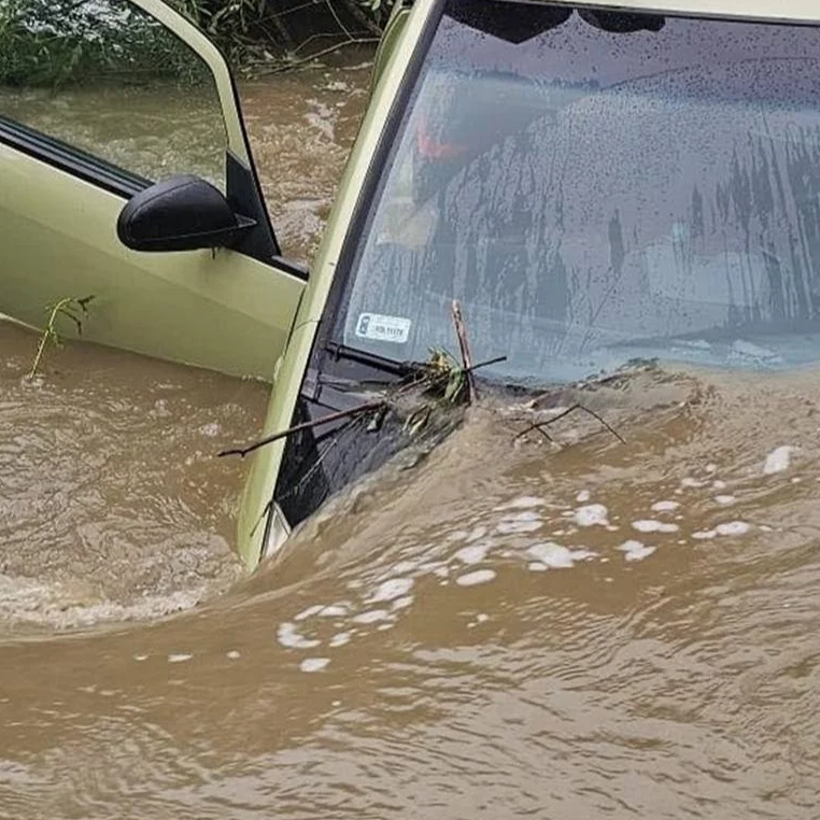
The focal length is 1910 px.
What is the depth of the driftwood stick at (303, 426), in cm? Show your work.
Endpoints: (215, 457), (387, 403)
Actual size ≈ 30.3 cm
Size in pixels = sqrt((387 - 215)^2 + (457 - 403)^2) = 180 px
Distance = focal length * actual size / size in pixels = 1910 * 30.3 / 180 = 321.5 cm
